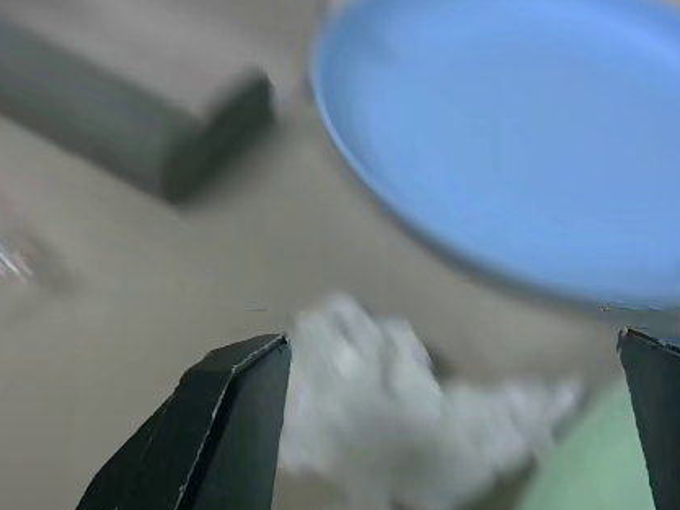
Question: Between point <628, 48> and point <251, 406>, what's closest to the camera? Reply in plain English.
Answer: Going with point <251, 406>.

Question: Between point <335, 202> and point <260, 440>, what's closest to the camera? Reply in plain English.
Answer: Going with point <260, 440>.

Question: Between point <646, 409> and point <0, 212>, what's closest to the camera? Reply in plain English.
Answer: Going with point <646, 409>.

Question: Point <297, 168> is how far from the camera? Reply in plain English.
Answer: 23 centimeters or so.

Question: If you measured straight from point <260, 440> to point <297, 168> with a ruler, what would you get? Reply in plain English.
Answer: Just about 15 centimeters.

